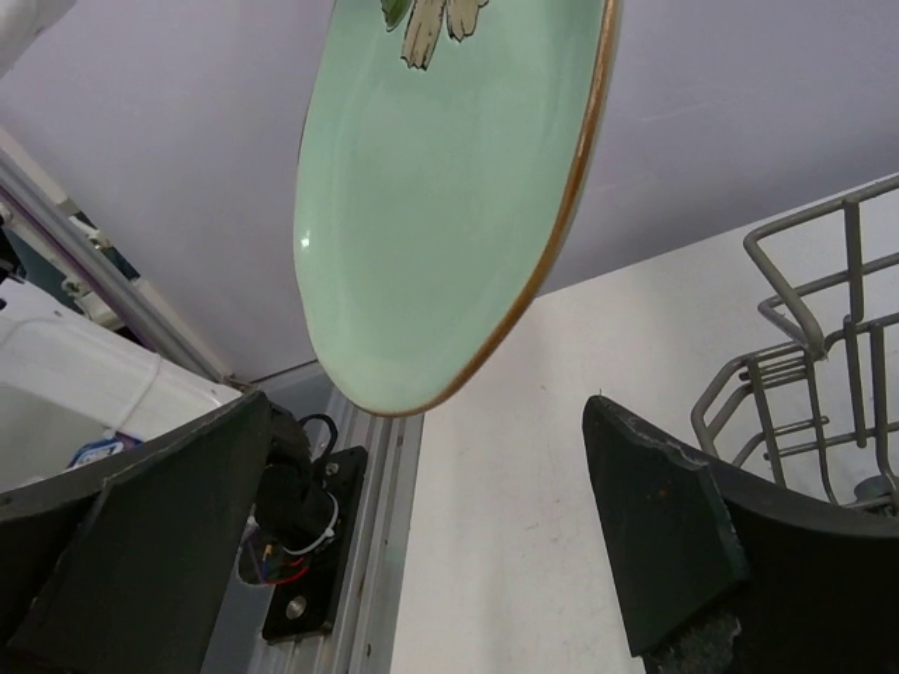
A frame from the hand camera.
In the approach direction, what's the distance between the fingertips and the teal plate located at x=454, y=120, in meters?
The teal plate located at x=454, y=120: 0.101m.
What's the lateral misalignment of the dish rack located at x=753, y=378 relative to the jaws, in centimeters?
Roughly 15.8cm right for the dish rack located at x=753, y=378.
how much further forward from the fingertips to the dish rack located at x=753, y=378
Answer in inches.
Looks like 3.1in.
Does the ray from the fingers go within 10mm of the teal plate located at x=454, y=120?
no
